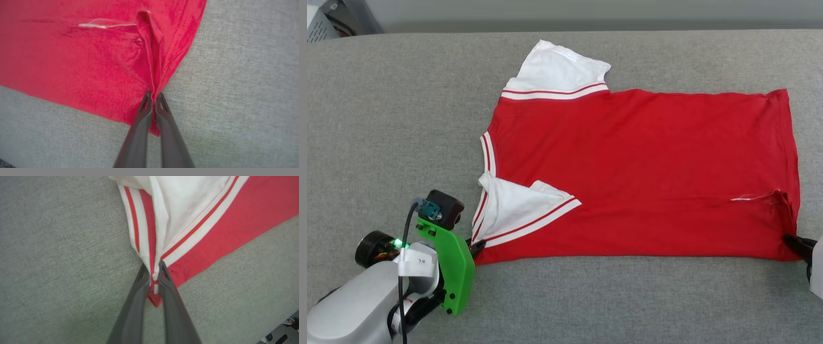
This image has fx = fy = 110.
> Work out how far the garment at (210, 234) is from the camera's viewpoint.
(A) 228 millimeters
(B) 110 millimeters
B
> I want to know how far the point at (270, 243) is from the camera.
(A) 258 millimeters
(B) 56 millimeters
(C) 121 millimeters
C
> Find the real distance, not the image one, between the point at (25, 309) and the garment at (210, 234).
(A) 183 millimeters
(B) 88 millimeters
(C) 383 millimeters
A
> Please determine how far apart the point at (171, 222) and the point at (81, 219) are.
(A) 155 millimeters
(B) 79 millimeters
B
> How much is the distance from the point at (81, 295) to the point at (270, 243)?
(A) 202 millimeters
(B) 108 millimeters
A
